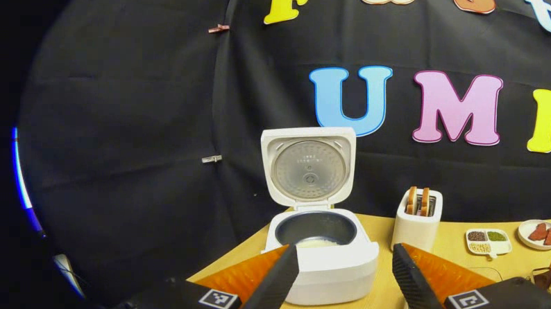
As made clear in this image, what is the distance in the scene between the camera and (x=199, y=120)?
1018mm

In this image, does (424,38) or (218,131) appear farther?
(218,131)

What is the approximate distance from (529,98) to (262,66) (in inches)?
45.00

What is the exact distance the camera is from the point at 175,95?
901 millimetres

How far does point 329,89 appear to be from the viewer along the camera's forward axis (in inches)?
31.89

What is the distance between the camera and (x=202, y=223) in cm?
106.0

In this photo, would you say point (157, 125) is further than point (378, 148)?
Yes

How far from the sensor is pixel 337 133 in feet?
1.67

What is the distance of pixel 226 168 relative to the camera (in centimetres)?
112.1

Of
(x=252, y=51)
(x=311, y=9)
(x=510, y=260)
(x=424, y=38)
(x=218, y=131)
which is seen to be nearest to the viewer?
(x=510, y=260)

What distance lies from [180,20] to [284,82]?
2.108 feet

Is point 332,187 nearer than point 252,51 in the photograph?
Yes

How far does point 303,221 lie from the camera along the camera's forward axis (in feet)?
2.00

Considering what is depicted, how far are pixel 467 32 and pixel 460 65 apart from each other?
0.569 feet

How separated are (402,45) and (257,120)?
0.70m

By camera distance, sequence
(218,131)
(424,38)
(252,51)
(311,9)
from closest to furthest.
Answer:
(424,38) → (311,9) → (252,51) → (218,131)

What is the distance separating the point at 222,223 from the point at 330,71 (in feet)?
3.29

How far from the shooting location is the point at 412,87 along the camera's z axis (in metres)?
0.65

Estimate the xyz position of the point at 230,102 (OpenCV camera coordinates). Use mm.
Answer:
(-228, -278, 1041)

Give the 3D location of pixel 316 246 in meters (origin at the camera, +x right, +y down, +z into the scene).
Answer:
(0.102, 0.302, 0.585)

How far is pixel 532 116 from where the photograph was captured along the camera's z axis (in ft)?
1.26

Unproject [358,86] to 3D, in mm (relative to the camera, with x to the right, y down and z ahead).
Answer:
(298, -291, 751)

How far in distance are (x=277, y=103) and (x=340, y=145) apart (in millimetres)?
481
